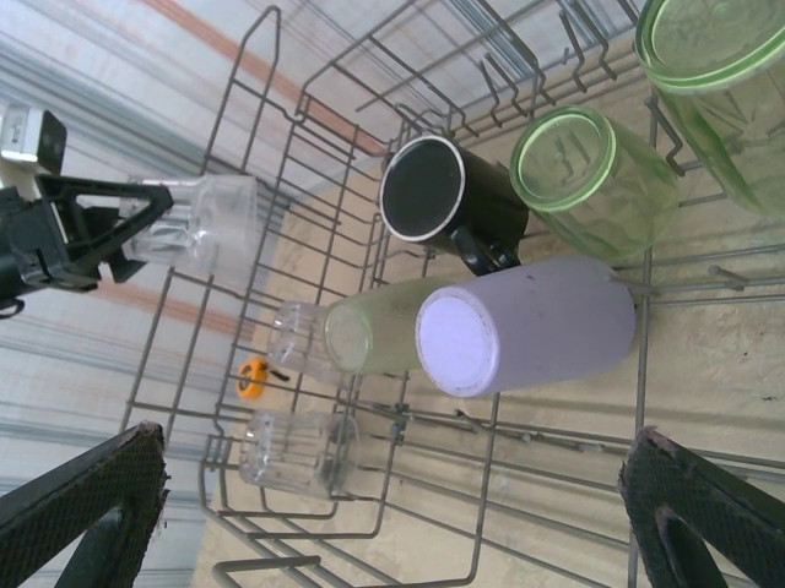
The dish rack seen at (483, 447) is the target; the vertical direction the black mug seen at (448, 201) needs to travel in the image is down.
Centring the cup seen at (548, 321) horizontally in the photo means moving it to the left.
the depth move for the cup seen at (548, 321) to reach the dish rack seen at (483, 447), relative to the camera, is farther
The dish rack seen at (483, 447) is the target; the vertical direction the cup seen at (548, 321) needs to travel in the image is down.
